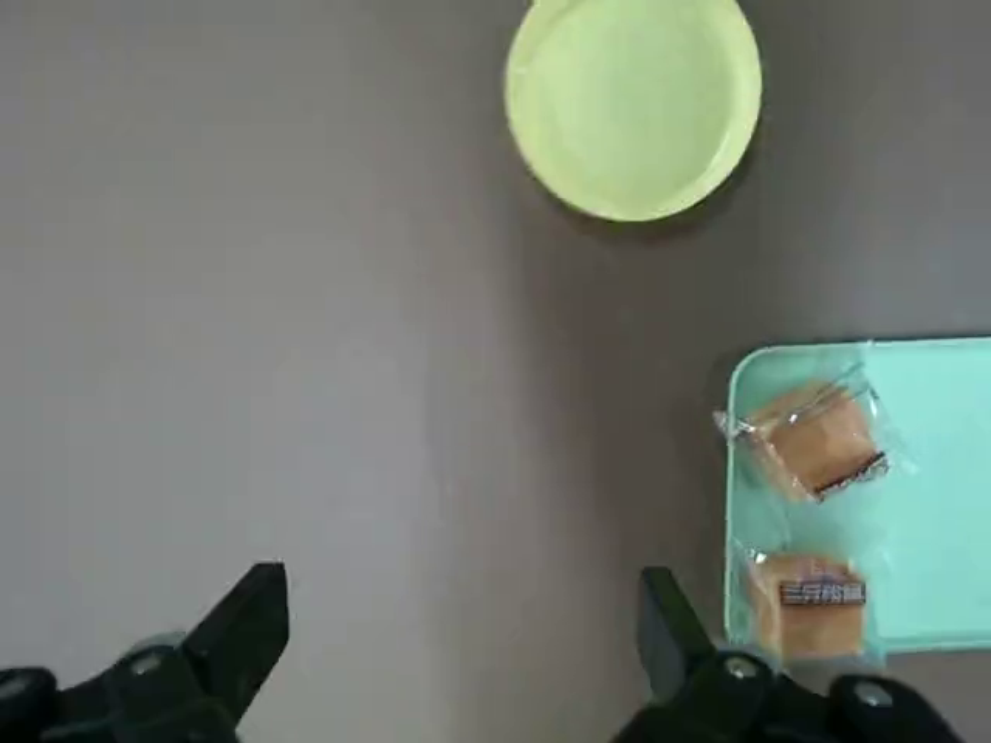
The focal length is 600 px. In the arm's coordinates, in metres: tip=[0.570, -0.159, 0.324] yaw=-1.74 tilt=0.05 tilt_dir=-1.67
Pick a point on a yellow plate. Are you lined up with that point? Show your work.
Yellow plate: at (634, 102)
Spot straight below the gripper: (474, 393)
Offset right in the image: about 0.122 m
Offset up in the image: about 0.219 m
Image right, in the arm's axes = (cos(yaw), sin(yaw)) = (cos(-1.74), sin(-1.74)) = (-0.168, -0.986)
Image up, in the arm's axes = (-sin(yaw), cos(yaw)) = (0.986, -0.168)
Move = offset right * image right + offset up * image up = 0.122 * (-0.168, -0.986) + 0.219 * (0.986, -0.168) = (0.195, -0.157) m
Target = tip + move = (0.570, -0.159) + (0.195, -0.157) = (0.765, -0.316) m
Distance to move = sqrt(0.195^2 + (-0.157)^2) = 0.250 m
Lined up (within 0.02 m)? 0.250 >= 0.02, so no
